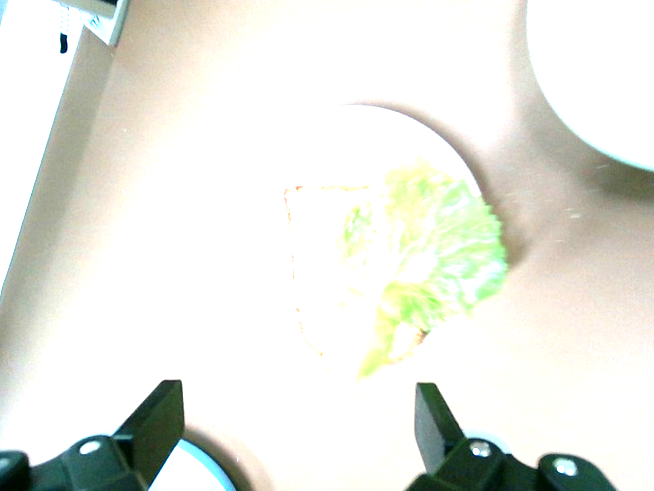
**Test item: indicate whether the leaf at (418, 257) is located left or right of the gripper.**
right

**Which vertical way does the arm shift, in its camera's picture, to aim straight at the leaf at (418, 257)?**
up

